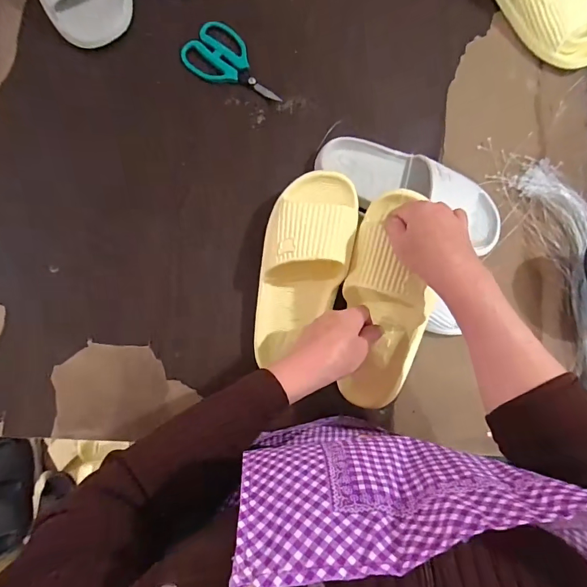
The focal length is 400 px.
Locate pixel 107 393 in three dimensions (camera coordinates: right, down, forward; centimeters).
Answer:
(-22.6, 12.2, 48.7)

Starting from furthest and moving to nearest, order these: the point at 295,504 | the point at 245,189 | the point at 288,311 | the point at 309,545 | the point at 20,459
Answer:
the point at 20,459, the point at 245,189, the point at 288,311, the point at 295,504, the point at 309,545

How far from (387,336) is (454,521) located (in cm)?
30.8

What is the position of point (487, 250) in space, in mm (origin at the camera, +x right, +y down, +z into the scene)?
(269, -59, 556)

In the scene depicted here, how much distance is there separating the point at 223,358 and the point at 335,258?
0.20m

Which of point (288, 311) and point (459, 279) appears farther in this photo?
point (288, 311)

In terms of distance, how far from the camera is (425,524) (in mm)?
202

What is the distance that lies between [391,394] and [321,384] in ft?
0.40

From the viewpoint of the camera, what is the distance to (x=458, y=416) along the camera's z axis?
0.53 meters

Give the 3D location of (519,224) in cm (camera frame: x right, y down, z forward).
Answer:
(32.4, -9.9, 57.4)

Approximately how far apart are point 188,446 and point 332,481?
15.7 cm

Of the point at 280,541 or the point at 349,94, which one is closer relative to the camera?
the point at 280,541

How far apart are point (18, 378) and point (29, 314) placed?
0.08 m

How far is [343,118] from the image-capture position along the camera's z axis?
572 millimetres

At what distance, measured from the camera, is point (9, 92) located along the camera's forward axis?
527 millimetres

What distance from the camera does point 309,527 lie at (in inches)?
8.08

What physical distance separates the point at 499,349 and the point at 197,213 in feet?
1.31

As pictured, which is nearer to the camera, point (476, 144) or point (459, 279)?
point (459, 279)

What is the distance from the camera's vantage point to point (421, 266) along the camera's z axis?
0.39 m

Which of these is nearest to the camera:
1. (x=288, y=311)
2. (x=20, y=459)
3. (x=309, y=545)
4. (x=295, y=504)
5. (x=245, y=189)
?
(x=309, y=545)

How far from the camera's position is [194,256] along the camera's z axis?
0.54 metres

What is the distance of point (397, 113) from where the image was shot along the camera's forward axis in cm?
57.9

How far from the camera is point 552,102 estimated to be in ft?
2.00
